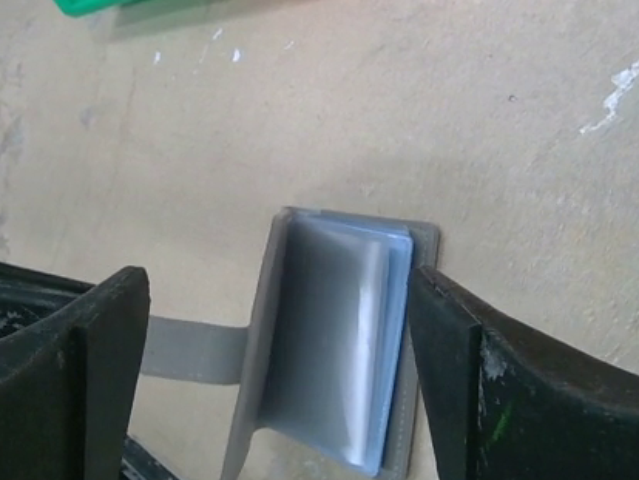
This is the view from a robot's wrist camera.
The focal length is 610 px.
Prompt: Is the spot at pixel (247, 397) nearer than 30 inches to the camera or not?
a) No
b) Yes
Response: b) Yes

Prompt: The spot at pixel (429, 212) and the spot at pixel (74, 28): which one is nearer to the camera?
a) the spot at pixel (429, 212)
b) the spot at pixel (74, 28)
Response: a) the spot at pixel (429, 212)

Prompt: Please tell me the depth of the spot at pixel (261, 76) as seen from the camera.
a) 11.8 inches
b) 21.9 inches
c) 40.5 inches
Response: a) 11.8 inches

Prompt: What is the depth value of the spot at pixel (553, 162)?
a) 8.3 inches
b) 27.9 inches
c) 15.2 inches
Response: a) 8.3 inches

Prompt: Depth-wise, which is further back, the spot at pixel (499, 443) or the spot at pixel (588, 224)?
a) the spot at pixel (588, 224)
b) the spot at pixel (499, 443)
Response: a) the spot at pixel (588, 224)

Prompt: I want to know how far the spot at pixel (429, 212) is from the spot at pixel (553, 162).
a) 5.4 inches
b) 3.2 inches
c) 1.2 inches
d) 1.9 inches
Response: d) 1.9 inches

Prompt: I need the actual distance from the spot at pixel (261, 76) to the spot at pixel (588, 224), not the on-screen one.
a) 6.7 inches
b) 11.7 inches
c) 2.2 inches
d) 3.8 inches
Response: a) 6.7 inches

